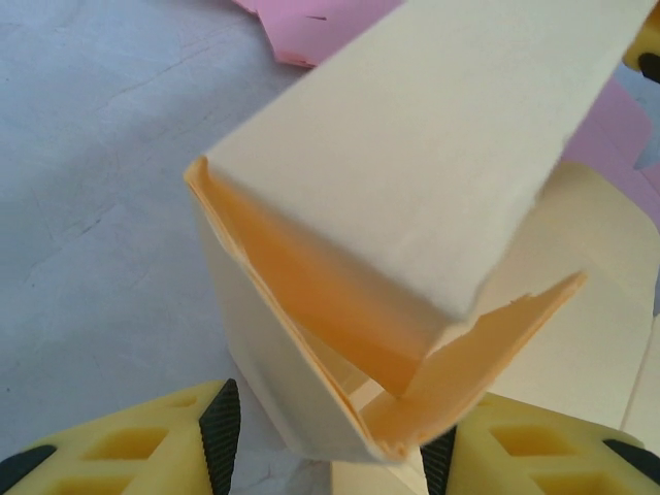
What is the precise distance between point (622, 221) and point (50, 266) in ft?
0.897

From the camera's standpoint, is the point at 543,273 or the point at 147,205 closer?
the point at 147,205

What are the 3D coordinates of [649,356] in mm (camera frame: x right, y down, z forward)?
(154, 51, 190)

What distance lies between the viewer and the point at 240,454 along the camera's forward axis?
0.131m

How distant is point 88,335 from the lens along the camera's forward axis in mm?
133

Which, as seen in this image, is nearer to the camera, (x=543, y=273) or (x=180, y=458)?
(x=180, y=458)

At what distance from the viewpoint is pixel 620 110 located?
268 millimetres

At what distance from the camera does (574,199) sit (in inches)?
8.63

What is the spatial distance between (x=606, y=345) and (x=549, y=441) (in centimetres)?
15.4

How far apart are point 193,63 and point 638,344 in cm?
25.1

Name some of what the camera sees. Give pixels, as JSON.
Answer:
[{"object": "paper box", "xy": [413, 155]}]

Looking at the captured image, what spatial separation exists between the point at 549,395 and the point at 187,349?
0.148m

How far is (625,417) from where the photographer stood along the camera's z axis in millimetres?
174

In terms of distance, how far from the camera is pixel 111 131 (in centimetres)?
16.6

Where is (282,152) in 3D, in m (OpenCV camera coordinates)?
(-0.007, -0.016, 0.067)

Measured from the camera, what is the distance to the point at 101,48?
0.181 m

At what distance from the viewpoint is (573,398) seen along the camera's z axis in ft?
0.565

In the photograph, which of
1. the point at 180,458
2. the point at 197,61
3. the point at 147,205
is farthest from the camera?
the point at 197,61
